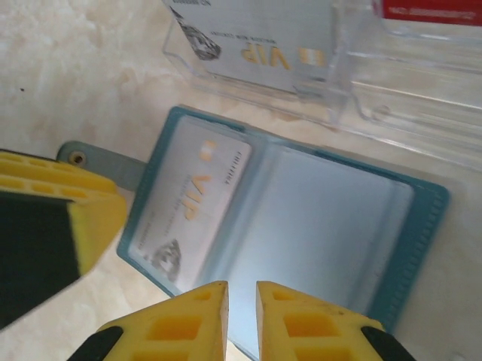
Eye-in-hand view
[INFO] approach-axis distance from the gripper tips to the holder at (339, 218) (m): 0.038
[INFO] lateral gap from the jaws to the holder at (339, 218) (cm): 4.1 to the right
